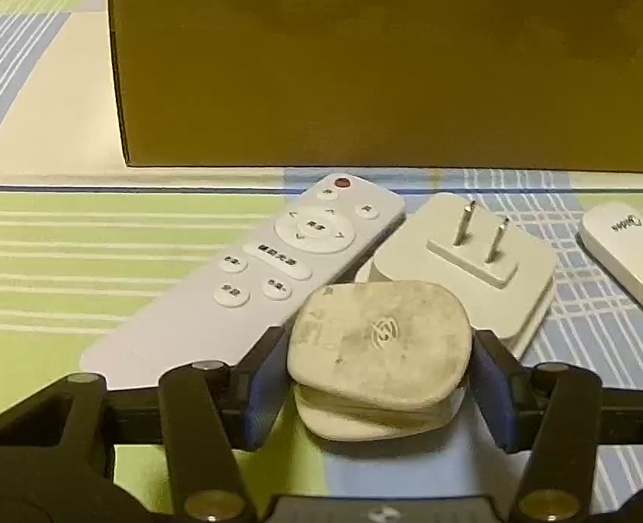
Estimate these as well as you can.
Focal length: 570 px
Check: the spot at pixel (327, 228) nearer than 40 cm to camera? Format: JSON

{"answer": true}

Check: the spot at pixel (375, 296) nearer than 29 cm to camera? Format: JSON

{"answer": true}

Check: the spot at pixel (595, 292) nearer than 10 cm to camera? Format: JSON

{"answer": false}

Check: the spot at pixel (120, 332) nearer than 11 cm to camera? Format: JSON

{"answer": false}

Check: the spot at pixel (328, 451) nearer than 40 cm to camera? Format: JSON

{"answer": true}

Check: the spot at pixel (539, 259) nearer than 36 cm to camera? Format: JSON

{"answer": true}

